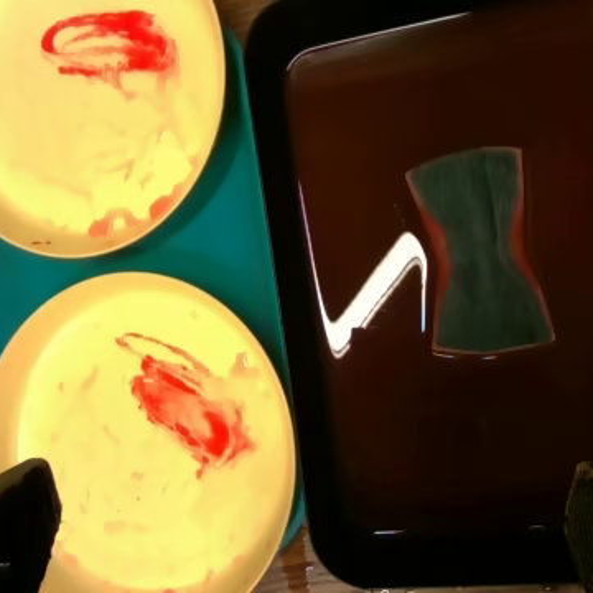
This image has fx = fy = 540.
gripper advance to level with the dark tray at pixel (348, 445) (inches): 6
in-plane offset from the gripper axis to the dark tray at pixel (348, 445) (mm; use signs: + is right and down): (19, 113)
